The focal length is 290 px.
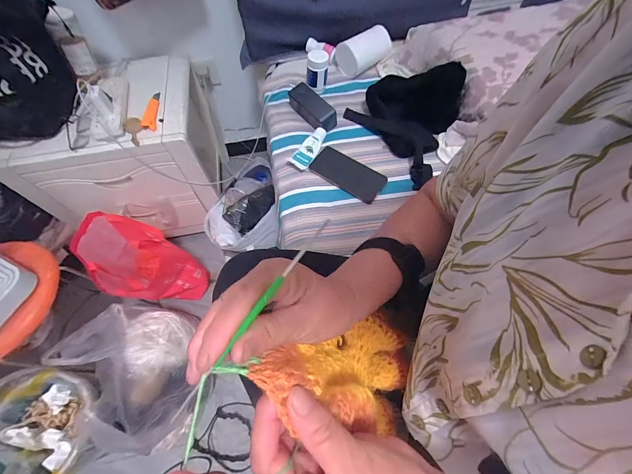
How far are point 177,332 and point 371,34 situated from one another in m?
1.040

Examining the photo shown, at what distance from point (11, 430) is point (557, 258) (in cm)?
114.8

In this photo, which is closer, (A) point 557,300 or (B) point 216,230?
(A) point 557,300

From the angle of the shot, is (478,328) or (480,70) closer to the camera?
(478,328)

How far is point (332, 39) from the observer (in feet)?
3.029

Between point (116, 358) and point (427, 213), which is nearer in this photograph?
point (427, 213)

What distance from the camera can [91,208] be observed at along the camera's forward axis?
96.6 centimetres

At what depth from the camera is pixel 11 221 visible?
946 mm

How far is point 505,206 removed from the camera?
206 mm

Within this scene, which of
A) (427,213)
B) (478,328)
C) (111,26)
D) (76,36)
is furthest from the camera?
(111,26)

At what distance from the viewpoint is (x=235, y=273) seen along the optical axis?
42.2 cm

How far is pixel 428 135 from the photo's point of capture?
708mm

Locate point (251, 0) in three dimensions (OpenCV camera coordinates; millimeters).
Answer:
(-182, -663, 815)

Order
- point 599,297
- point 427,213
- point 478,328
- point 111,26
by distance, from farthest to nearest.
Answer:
point 111,26
point 427,213
point 478,328
point 599,297

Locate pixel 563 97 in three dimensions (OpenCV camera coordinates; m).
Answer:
(0.154, -0.086, 0.181)

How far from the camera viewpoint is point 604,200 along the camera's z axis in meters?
0.162

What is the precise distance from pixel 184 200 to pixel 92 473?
86.9 cm

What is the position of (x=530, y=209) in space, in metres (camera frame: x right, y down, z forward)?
(0.135, -0.017, 0.183)

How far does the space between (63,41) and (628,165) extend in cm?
124.3

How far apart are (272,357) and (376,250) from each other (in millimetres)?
152

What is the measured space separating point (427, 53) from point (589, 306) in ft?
2.652

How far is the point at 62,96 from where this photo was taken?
0.837 metres

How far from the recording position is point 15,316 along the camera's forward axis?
2.093 feet
